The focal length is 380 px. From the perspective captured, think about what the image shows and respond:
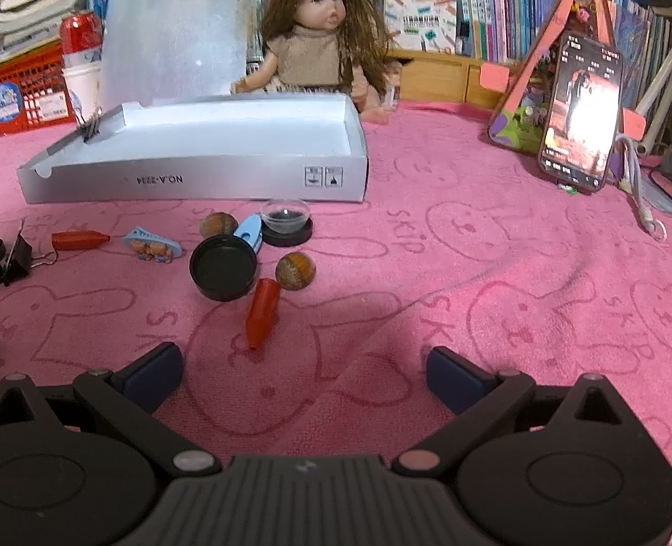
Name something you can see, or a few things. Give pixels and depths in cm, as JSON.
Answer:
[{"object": "brown ball", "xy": [295, 270], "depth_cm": 19.2}, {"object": "lit screen", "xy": [582, 119], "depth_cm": 31.7}, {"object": "black cap", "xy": [223, 266], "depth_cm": 18.8}, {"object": "box", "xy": [209, 176], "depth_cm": 25.8}]

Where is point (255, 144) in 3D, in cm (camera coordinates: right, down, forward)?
(-8.0, -12.8, 36.7)

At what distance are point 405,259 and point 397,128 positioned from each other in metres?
0.284

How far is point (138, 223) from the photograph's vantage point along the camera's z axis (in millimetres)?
241

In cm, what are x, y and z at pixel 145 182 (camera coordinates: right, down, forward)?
(-14.1, -6.7, 25.7)

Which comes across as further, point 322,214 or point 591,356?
point 322,214

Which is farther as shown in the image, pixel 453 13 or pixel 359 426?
pixel 453 13

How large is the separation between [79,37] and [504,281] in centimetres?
58.8

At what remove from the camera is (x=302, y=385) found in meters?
0.152

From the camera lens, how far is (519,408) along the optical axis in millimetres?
78

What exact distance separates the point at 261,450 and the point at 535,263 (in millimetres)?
202

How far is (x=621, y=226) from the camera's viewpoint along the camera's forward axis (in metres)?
0.287

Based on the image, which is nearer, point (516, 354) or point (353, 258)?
point (516, 354)

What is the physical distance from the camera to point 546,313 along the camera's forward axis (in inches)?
7.58

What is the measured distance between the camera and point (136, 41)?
432 mm

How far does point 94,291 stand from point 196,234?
0.076m

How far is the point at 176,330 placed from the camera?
0.169m

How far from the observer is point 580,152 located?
12.77 inches
